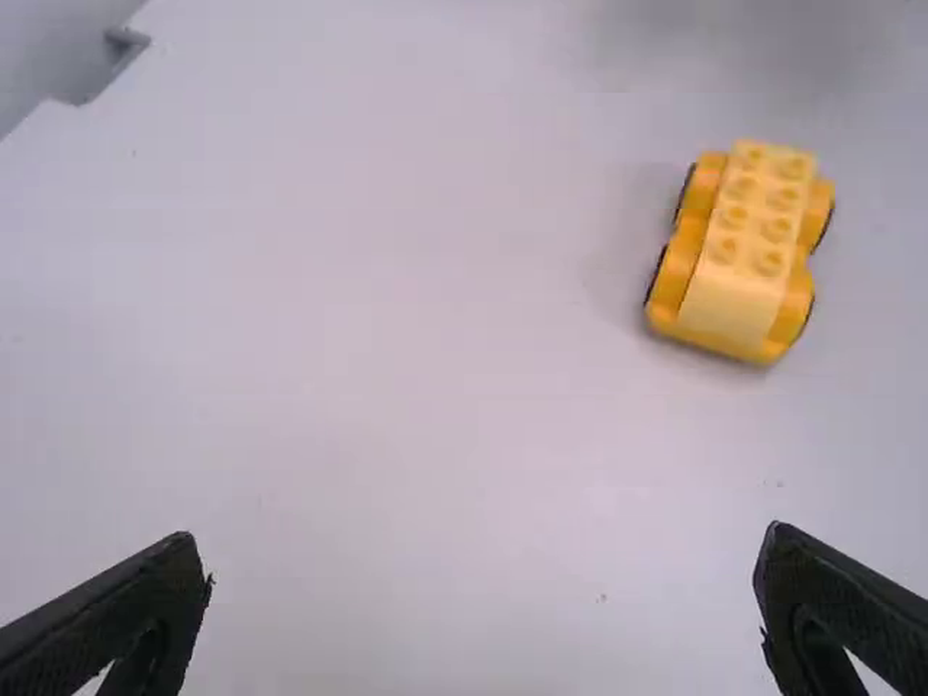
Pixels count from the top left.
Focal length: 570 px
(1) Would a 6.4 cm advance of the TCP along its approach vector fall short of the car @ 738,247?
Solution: yes
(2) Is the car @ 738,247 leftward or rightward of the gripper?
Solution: right
